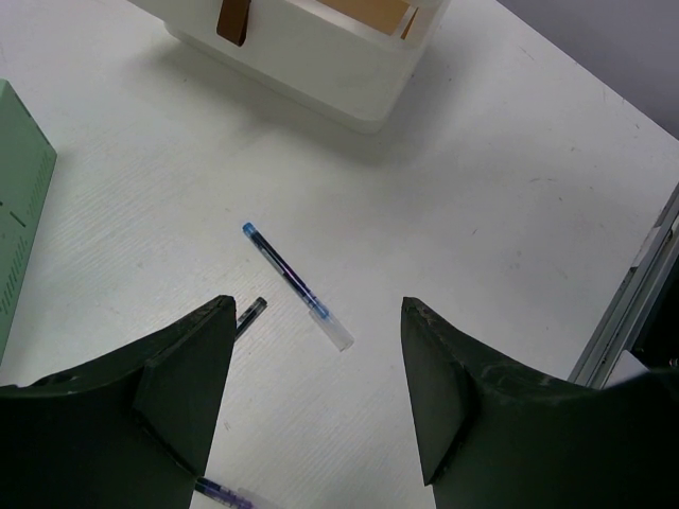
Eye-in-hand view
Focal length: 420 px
[request] Farther one, the point at <231, 28> or the point at <608, 336>?
[reply] the point at <608, 336>
[request] Distance from camera to the point at <93, 53> minus distance to the dark pen at <253, 310>: what is it?
[reply] about 0.071 meters
[request] how far the point at <231, 28> from the blue pen at <295, 284>
[reply] about 0.212 meters
[request] Checking: how far is the blue pen at <295, 284> from my camera right now?
[reply] about 0.369 meters
[request] Tell me which of the point at <596, 216> and the point at <542, 59> is more distant from the lens.
[reply] the point at <542, 59>
[request] The point at <510, 82> is less than 1 meter from camera, true?
[reply] yes
[request] Need depth of the point at <466, 85> from the camera.
[reply] about 0.515 meters
